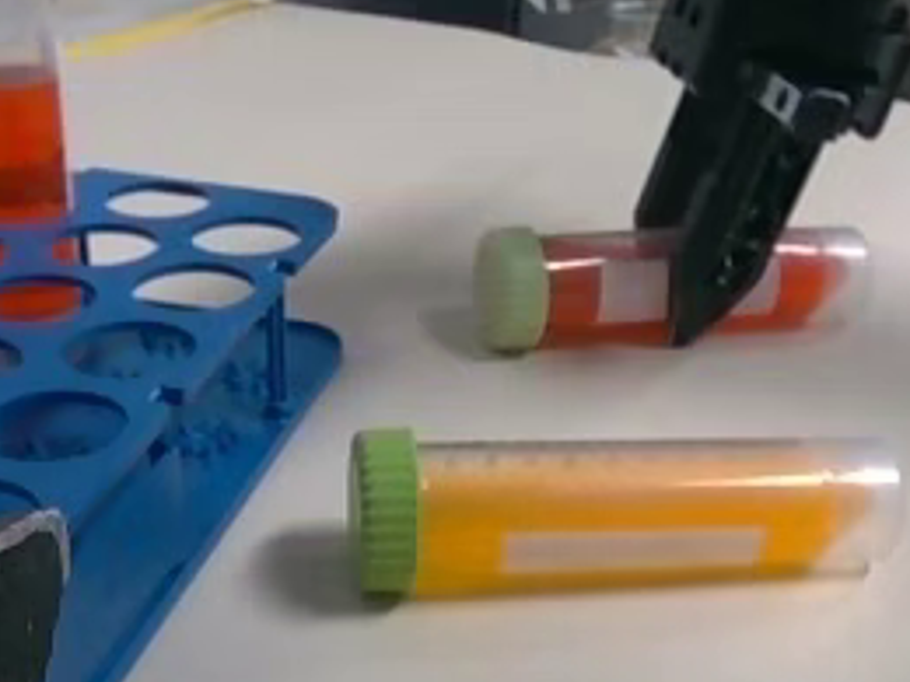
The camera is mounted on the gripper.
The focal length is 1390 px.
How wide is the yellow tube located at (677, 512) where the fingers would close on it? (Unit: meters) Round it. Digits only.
0.03

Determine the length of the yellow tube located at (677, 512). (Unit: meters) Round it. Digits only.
0.12

